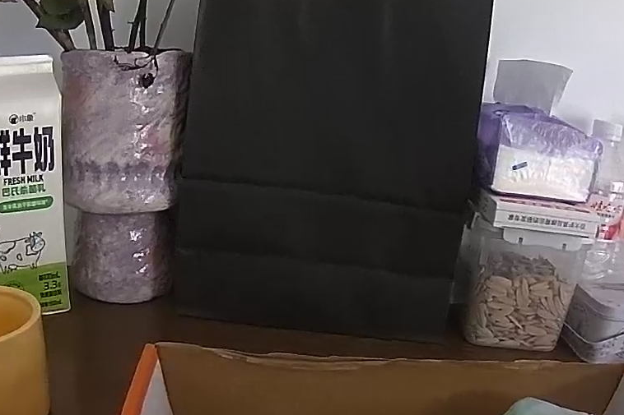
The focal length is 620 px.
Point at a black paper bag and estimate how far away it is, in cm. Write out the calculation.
Pixel: (330, 149)
Edge pixels: (190, 86), (477, 119)
Apparent size = sqrt((477 - 190)**2 + (119 - 86)**2) = 289 px
True size ~ 24.5 cm
Distance = focal length * true size / apparent size = 620 * 24.5 / 289 = 52.6 cm
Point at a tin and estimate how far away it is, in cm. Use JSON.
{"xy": [622, 327], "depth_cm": 52.9}
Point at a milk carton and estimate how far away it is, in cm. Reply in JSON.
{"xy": [23, 198], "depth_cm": 48.6}
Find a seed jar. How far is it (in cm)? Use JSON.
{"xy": [519, 289], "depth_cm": 53.8}
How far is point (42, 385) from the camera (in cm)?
37.6
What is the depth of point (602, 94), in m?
0.581
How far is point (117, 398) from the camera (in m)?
0.424
